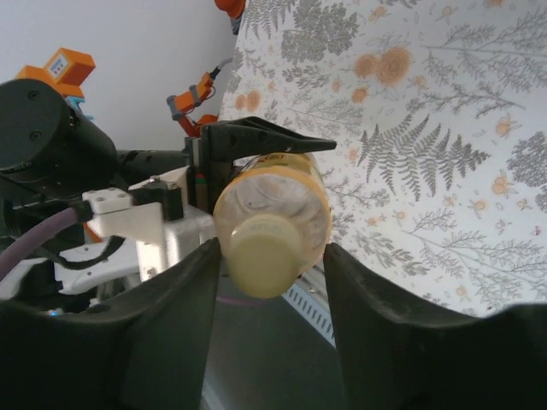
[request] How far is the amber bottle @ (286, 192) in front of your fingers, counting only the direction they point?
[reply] 2.4 centimetres
